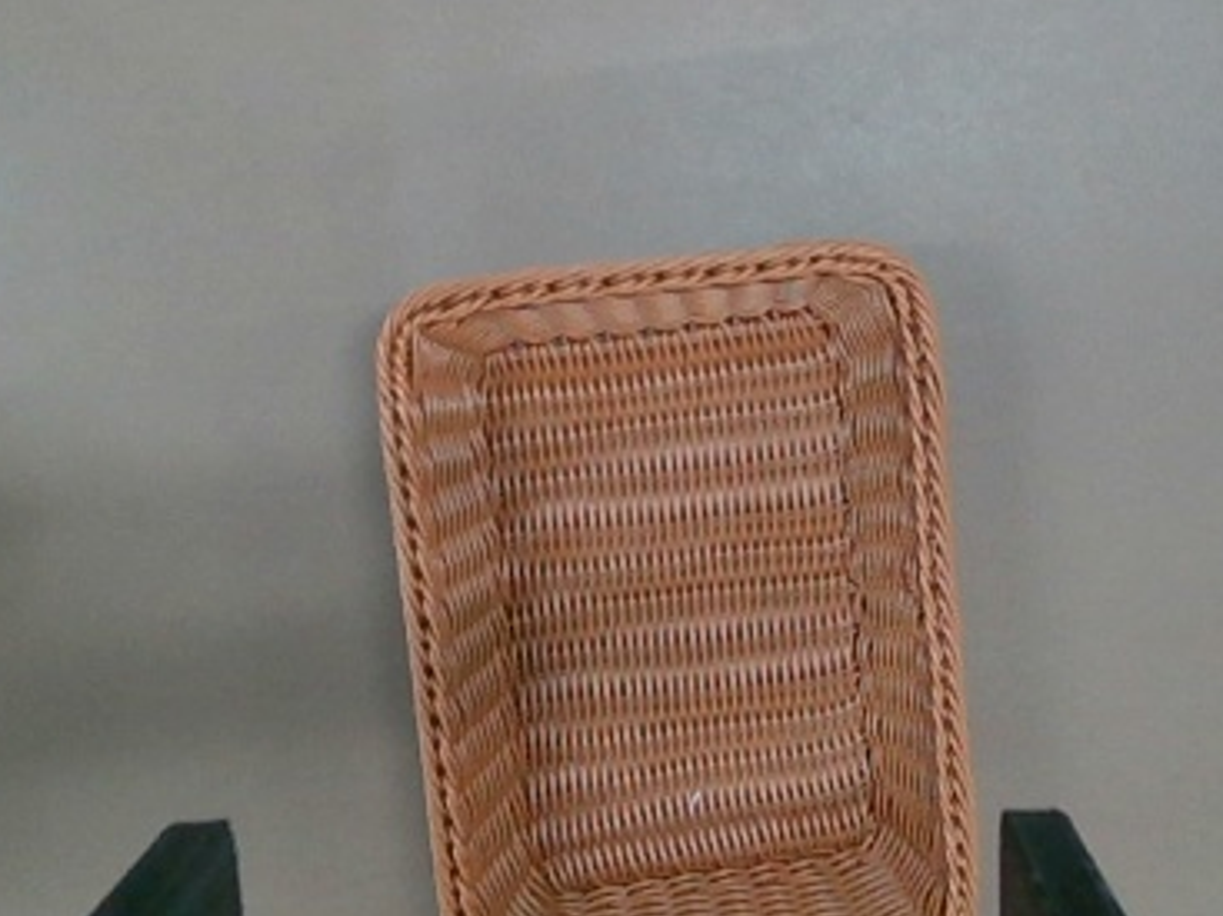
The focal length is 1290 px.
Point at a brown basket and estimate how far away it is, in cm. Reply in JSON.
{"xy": [668, 471], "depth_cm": 61.7}
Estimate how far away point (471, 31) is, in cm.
60.5
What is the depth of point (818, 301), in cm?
59.3
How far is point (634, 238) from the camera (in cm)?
61.4
